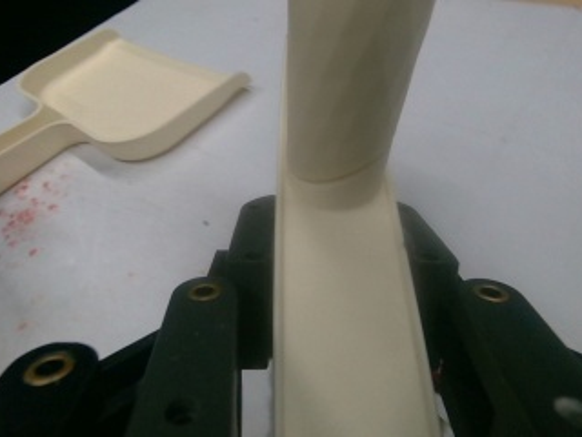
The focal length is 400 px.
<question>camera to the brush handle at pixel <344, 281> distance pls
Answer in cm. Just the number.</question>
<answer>8.0</answer>
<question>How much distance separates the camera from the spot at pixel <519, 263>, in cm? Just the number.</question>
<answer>16.2</answer>
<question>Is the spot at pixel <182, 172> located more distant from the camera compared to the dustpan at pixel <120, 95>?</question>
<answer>no</answer>
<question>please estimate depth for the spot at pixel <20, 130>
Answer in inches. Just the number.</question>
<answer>10.3</answer>
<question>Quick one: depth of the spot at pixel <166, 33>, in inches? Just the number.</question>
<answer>14.1</answer>
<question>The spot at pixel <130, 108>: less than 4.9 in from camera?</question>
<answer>no</answer>
